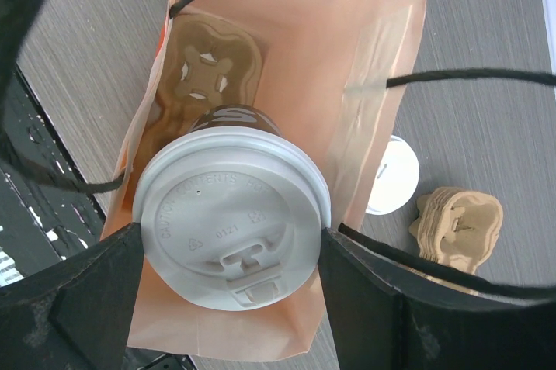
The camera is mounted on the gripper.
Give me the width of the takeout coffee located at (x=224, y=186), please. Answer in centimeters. about 8 centimeters
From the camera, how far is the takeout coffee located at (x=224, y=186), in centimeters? about 13 centimeters
